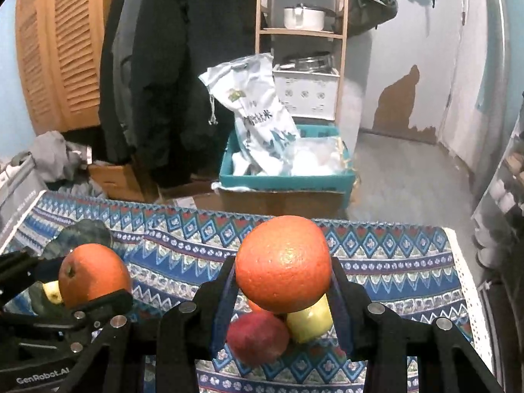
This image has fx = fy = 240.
the depth at the red-yellow fruit @ column 258, row 337?
=> 23.4 cm.
how wide the glossy orange-red round fruit @ column 284, row 264 is?
=> 4.0 cm.
how far apart the red-yellow fruit @ column 258, row 337 and the glossy orange-red round fruit @ column 284, row 264
=> 19.3 cm.
how far away is the glossy orange-red round fruit @ column 284, row 264 from the camera in this shot
=> 8.9 cm.
